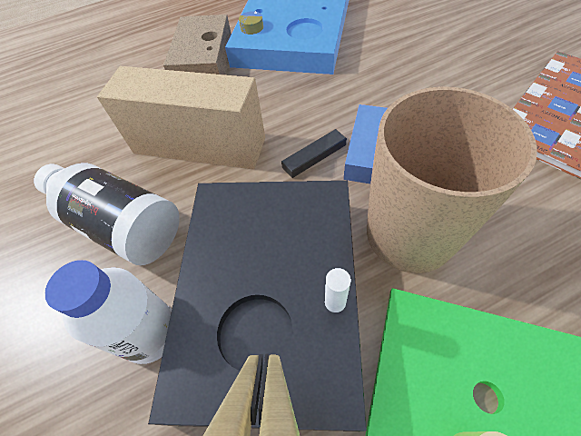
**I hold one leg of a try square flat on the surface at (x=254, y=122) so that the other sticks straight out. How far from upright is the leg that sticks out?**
~90 deg.

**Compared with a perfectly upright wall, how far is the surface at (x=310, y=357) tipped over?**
~90 deg.

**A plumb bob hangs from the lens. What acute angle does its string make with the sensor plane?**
~58 deg.

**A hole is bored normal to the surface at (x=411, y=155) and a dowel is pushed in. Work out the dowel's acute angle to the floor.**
~3 deg.

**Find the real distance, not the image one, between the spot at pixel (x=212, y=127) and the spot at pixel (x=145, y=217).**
~105 millimetres.

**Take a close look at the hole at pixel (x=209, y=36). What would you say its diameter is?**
~21 millimetres.

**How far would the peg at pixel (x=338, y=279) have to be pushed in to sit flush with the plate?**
~42 millimetres.

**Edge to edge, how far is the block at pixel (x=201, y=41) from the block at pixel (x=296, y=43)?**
~4 millimetres.

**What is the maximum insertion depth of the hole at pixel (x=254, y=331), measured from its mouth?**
~9 millimetres.

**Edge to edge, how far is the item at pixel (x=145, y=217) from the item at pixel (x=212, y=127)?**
~49 millimetres.

